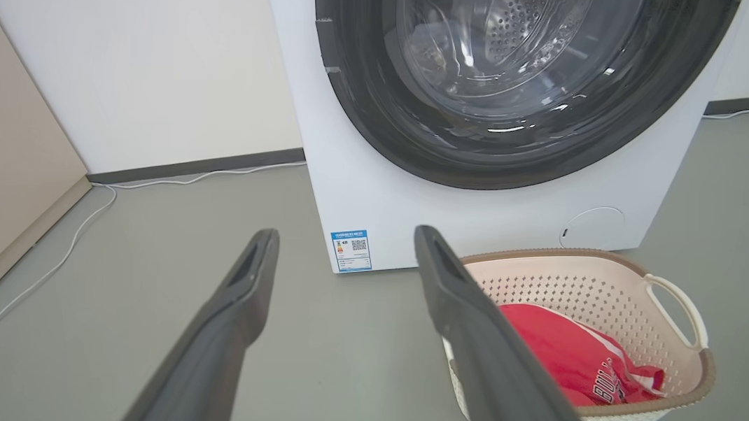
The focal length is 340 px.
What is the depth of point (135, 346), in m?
0.702
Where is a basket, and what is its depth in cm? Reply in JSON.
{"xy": [587, 283], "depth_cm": 54.3}
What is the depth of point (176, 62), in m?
1.063
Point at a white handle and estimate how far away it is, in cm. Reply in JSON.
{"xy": [652, 280], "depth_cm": 45.4}
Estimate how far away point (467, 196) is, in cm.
59.5
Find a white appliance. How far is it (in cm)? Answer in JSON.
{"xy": [503, 66], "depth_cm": 48.1}
